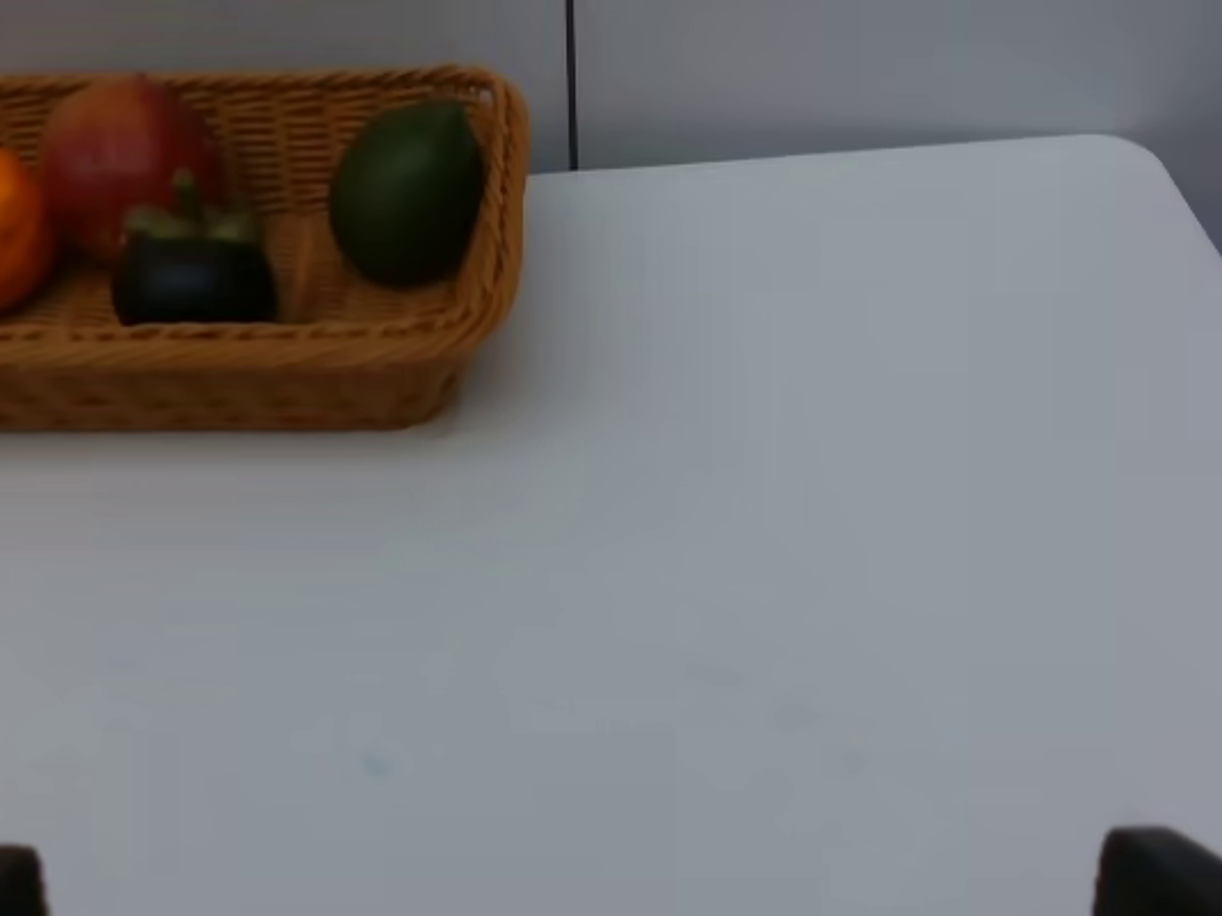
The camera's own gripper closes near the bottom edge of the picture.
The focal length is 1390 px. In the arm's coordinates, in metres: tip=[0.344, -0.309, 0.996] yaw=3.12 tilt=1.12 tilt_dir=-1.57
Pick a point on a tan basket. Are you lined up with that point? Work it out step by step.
Tan basket: at (145, 378)
Going straight down, the gripper lands: below the picture
Offset right in the picture ≈ -0.144 m
Offset up in the picture ≈ 0.337 m
Picture right, in the arm's axes = (cos(yaw), sin(yaw)) = (cos(3.12), sin(3.12)) = (-1.000, 0.022)
Picture up, in the arm's axes = (-sin(yaw), cos(yaw)) = (-0.022, -1.000)
Move = offset right · picture right + offset up · picture up = -0.144 · (-1.000, 0.022) + 0.337 · (-0.022, -1.000) = (0.137, -0.340) m
New position = tip + move = (0.344, -0.309) + (0.137, -0.340) = (0.481, -0.649) m
Length of the move = √(0.137² + (-0.340)²) = 0.367 m
Lined up (within 0.02 m)? 0.367 ≥ 0.02, so no
